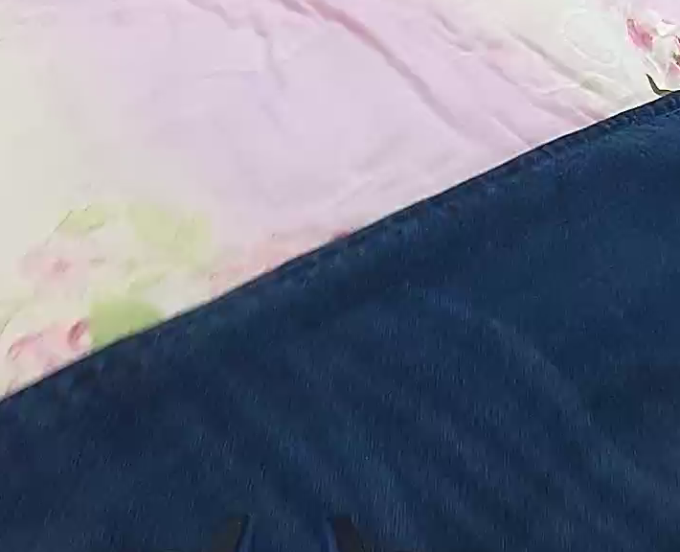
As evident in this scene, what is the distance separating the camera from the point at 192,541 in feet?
0.65

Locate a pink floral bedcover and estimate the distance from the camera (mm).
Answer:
[98,104], 348 mm

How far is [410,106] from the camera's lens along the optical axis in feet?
1.24

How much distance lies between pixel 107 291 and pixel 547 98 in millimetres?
287

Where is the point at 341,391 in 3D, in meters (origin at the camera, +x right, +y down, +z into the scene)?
(0.001, 0.040, 0.240)

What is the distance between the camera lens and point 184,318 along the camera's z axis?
0.26 metres

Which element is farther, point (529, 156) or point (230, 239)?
point (529, 156)

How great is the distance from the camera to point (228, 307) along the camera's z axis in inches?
10.19

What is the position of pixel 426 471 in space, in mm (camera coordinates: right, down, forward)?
(30, 65, 226)

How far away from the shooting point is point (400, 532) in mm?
211

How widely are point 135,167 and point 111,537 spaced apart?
184 millimetres

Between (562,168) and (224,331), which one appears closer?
(224,331)

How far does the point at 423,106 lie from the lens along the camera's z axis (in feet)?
1.25

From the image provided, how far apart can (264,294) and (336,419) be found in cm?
5.8

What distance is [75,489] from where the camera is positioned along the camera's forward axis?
0.20m

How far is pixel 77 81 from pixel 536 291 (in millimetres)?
265

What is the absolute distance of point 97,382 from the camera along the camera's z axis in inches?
9.15

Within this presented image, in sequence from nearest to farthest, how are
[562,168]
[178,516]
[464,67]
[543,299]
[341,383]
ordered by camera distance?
[178,516] < [341,383] < [543,299] < [562,168] < [464,67]
